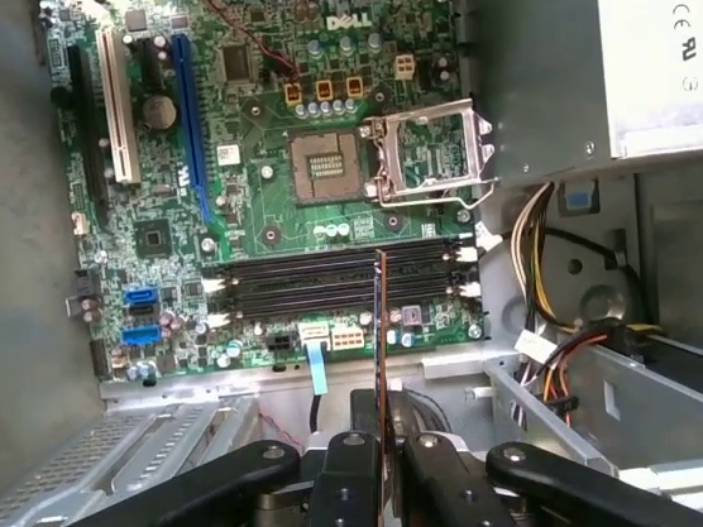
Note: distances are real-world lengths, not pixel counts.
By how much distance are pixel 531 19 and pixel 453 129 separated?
0.092m

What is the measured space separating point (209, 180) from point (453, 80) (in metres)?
0.158

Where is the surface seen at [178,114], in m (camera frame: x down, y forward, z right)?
(-0.089, 0.296, -0.103)

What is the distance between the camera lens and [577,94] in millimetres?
181

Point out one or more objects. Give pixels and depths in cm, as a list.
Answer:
- motherboard [257, 151]: 30.0 cm
- processor socket [325, 167]: 30.0 cm

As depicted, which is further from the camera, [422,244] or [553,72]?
[422,244]

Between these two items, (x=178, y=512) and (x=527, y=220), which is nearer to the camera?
(x=178, y=512)

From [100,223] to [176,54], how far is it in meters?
0.109

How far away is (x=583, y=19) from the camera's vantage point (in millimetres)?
172

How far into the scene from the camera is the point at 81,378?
29.3 centimetres

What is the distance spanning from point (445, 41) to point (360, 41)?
0.165 ft

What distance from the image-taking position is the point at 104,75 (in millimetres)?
280

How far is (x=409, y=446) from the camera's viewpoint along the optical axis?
0.385 feet

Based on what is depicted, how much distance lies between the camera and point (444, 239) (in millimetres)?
300

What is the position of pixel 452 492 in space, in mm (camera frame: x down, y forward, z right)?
(42, 91, 18)

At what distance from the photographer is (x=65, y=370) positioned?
277mm

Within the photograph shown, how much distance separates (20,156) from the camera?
0.263 m

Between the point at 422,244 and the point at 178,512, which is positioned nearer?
the point at 178,512
